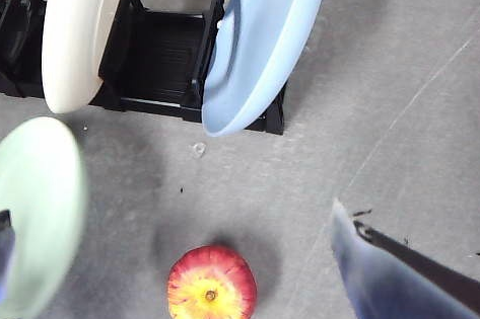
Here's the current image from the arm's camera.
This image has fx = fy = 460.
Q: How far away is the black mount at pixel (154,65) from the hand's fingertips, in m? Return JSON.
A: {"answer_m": 0.364}
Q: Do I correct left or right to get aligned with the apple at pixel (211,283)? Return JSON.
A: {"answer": "right"}
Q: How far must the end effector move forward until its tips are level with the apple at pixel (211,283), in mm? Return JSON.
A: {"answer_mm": 165}
